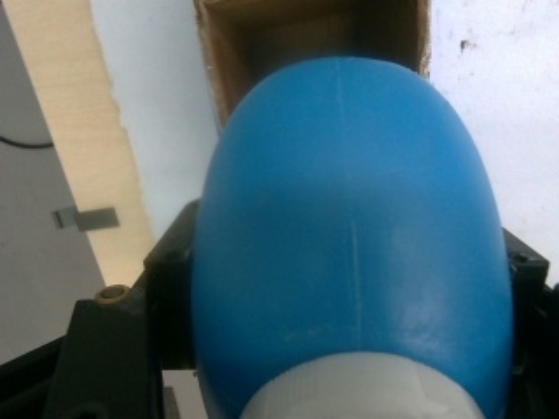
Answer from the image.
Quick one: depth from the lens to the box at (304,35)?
31 cm
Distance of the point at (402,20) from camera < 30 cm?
yes
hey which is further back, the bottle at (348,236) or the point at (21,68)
the point at (21,68)
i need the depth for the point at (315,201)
7 cm
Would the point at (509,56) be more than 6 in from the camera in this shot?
yes
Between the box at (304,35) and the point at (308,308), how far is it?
30 cm
